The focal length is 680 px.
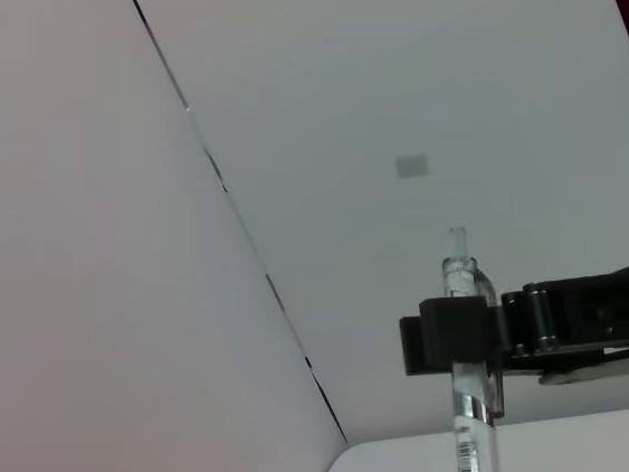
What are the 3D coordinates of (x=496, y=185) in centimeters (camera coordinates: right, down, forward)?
(16.3, -4.6, 61.2)

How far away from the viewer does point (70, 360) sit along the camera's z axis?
509mm

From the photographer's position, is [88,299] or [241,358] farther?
[241,358]

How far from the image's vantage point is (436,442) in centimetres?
67.3

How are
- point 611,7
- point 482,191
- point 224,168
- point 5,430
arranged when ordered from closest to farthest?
point 5,430 → point 611,7 → point 482,191 → point 224,168

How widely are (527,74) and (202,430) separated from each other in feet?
1.351

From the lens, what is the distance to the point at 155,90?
0.687 m

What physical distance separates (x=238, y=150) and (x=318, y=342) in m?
0.223

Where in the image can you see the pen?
(469, 426)

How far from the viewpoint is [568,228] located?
0.599 meters

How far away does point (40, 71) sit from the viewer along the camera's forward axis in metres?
0.573

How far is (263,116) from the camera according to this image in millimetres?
681

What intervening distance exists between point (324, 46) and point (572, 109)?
22.6 centimetres

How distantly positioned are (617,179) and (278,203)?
31.9 centimetres

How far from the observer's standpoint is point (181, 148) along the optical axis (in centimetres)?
69.1

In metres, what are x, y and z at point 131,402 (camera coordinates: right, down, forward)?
(-0.145, 0.132, 0.542)

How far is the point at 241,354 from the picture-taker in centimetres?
66.8

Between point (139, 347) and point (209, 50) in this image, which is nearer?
point (139, 347)
